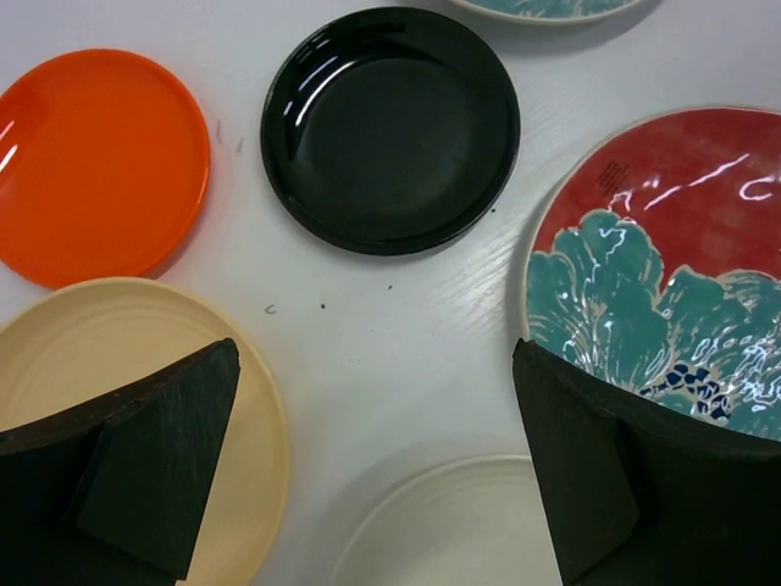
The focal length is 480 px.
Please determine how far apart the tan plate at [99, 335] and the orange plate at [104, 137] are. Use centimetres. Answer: It's about 12.6cm.
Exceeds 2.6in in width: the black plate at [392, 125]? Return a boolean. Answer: True
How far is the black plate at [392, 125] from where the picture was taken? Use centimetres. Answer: It's 28.7cm away.
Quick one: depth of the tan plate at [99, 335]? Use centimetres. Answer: Somewhere near 28.7cm.
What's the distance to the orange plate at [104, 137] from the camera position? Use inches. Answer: Estimated at 11.9in.
